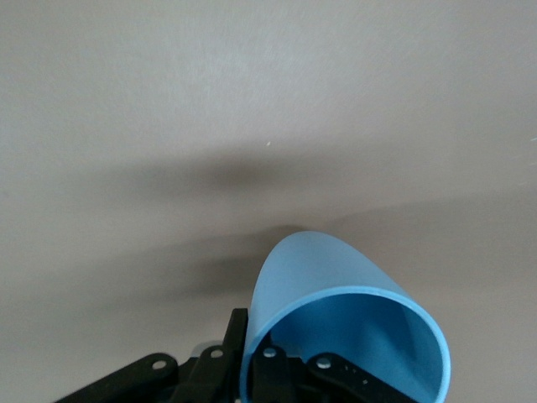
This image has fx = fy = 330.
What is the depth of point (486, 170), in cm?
24.0
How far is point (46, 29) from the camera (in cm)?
19.5
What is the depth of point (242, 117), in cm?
21.8
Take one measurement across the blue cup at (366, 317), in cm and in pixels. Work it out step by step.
Actual size ≈ 6.9 cm
Edge pixels: (249, 317), (431, 317)
Size in the image = 431 - 249 = 182 px
